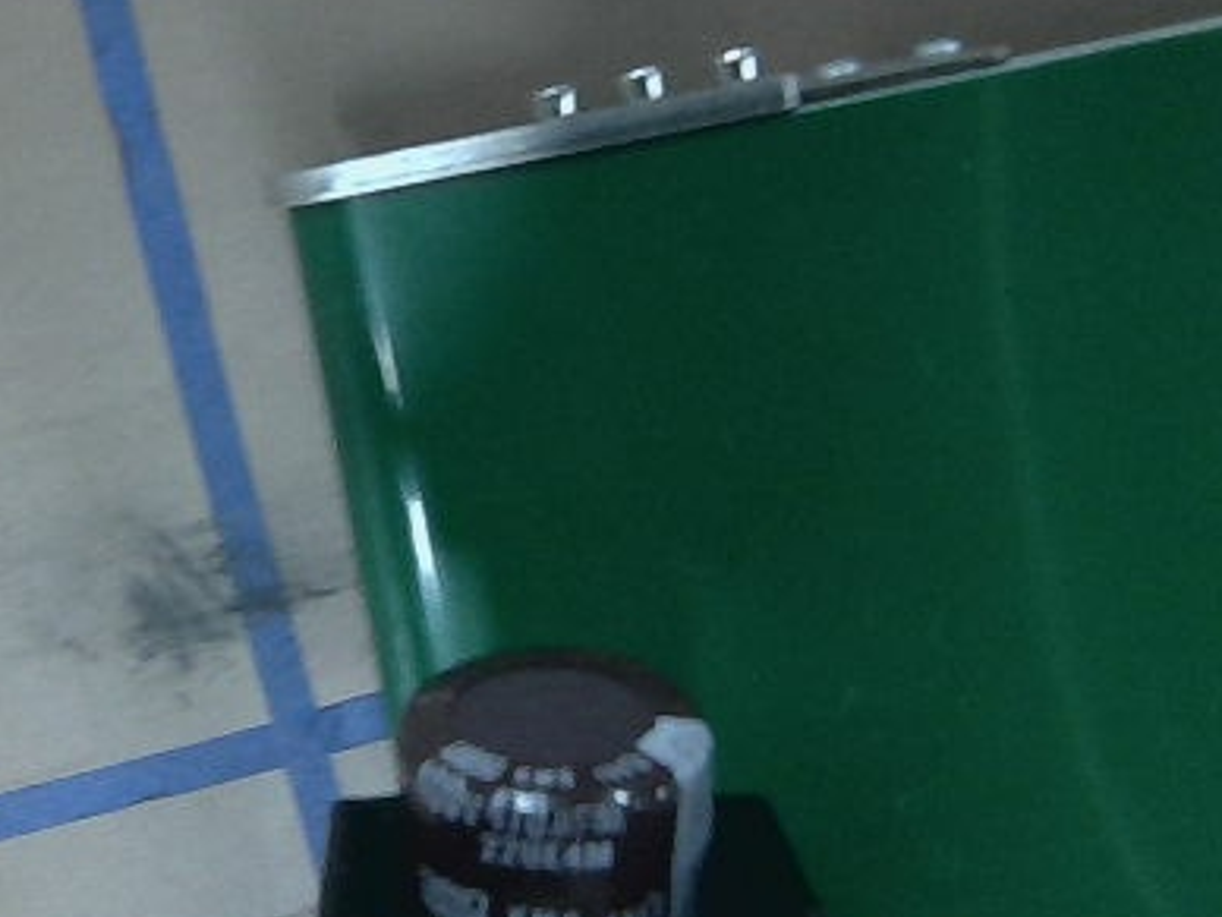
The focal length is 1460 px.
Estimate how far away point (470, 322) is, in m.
0.23
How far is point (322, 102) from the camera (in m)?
0.29
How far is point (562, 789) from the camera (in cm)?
13.2
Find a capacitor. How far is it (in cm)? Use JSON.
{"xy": [555, 770], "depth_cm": 13.4}
